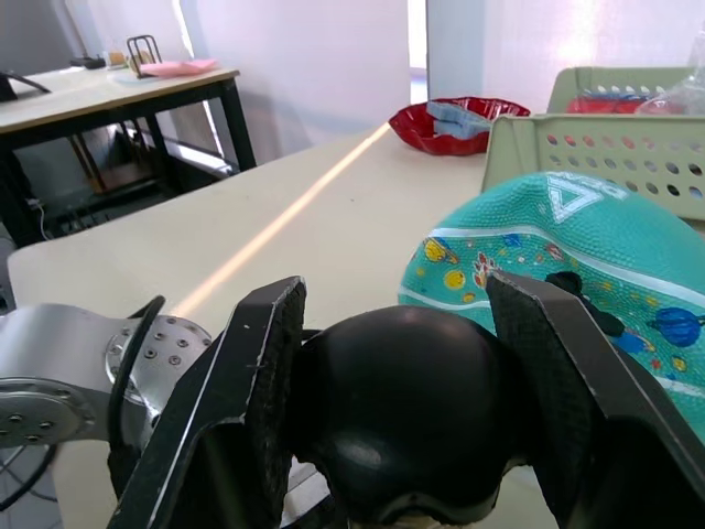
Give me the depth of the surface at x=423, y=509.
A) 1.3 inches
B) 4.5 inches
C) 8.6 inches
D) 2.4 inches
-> D) 2.4 inches
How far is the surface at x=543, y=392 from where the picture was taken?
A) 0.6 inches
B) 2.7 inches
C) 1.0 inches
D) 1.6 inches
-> B) 2.7 inches
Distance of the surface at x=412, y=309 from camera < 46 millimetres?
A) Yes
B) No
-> B) No
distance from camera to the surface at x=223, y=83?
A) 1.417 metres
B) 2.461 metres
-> A) 1.417 metres
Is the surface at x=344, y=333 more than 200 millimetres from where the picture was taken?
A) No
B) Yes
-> A) No
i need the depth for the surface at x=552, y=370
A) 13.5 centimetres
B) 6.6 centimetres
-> B) 6.6 centimetres
